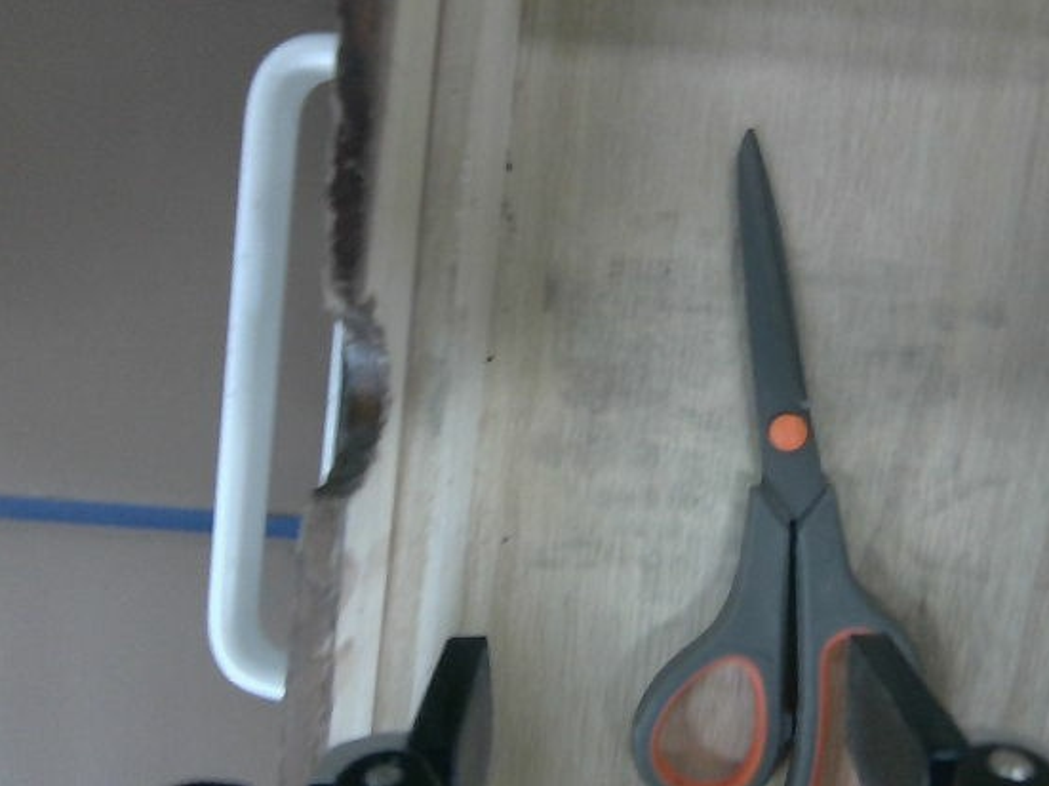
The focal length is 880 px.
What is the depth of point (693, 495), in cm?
23.4
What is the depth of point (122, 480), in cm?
35.8
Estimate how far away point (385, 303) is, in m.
0.19
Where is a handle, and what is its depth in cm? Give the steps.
Position in the image: (301, 61)
Opposite edges: (240, 687), (294, 38)
Size in the image = sqrt((294 - 240)^2 + (687 - 38)^2) = 651 px
Real size ≈ 15.7 cm
Depth = focal length * real size / size in the image = 880 * 15.7 / 651 = 21.2 cm
